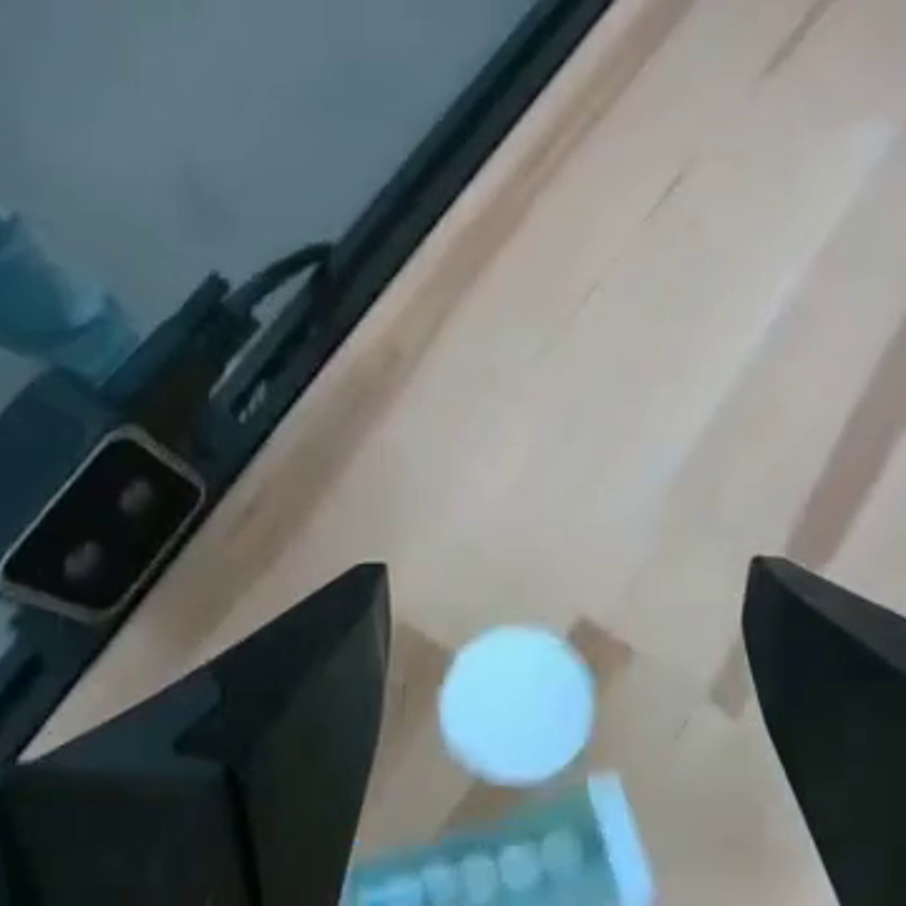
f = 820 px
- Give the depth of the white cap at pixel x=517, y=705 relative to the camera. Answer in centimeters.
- About 13.9 cm
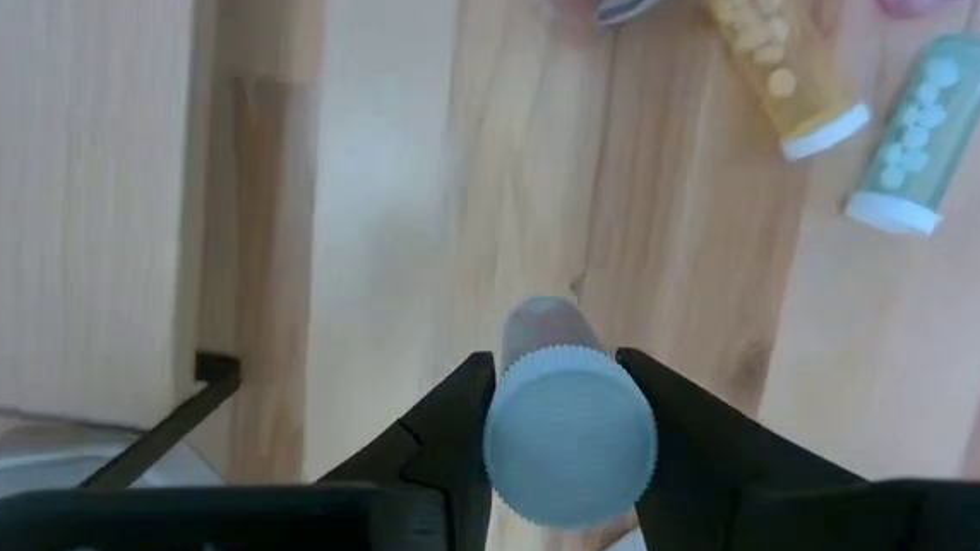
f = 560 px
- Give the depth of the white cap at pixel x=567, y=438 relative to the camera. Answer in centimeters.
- About 7.6 cm
